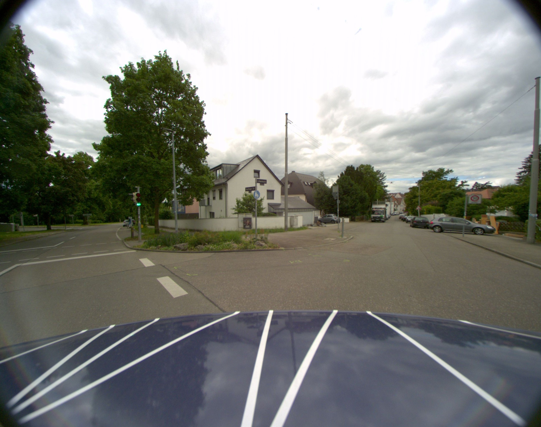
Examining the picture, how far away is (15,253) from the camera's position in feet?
34.2

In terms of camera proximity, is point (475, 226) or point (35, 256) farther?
point (475, 226)

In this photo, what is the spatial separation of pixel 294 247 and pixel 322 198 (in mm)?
29042

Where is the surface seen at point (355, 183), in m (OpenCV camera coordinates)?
(17.90, -6.85, 40.40)

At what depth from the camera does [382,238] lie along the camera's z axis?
12.4 metres

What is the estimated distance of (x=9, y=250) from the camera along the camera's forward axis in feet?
39.4

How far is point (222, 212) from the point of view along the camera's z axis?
23948 mm

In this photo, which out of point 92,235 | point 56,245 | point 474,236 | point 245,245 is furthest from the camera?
point 92,235

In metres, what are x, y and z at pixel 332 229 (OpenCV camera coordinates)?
(5.79, 1.28, 17.98)

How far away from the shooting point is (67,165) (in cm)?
3062

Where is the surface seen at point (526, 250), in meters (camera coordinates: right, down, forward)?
(11.48, 1.58, 8.57)

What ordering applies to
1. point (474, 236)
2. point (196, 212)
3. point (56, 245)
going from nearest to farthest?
point (56, 245) → point (474, 236) → point (196, 212)

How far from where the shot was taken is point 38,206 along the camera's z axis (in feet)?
90.1

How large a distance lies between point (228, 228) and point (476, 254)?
1447 cm

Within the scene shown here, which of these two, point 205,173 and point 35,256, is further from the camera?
point 205,173

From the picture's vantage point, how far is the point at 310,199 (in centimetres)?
3981

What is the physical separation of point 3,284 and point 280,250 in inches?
318

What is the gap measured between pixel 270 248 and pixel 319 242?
3390 millimetres

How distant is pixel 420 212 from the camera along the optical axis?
49513 mm

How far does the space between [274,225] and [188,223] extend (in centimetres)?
949

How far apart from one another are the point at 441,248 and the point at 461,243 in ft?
13.3

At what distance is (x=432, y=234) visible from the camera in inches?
616

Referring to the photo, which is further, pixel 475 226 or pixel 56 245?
pixel 475 226
